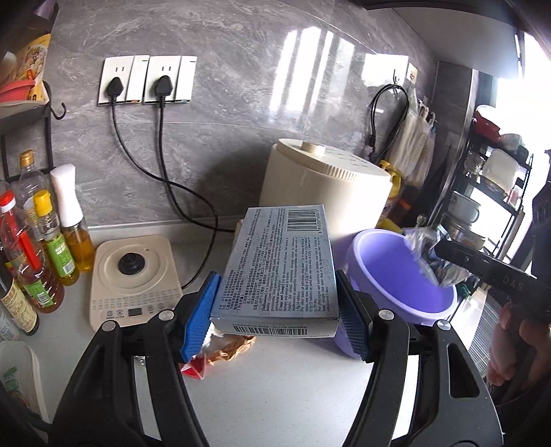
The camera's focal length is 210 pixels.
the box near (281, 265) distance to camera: 11.0cm
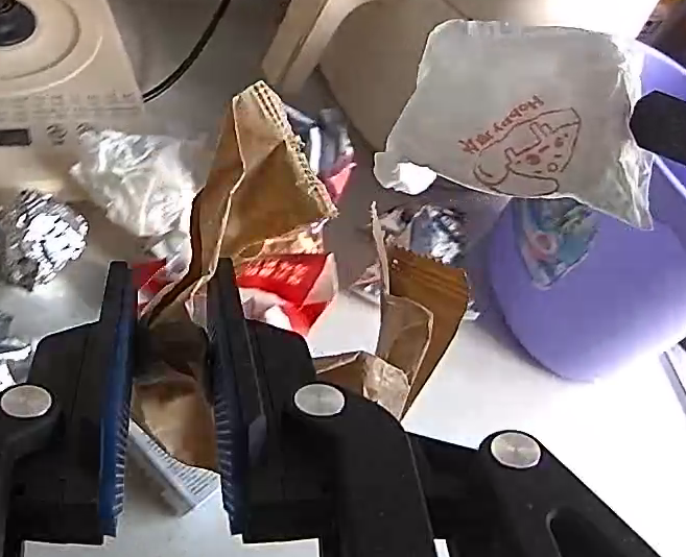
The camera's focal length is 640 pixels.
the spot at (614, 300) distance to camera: 35.4cm
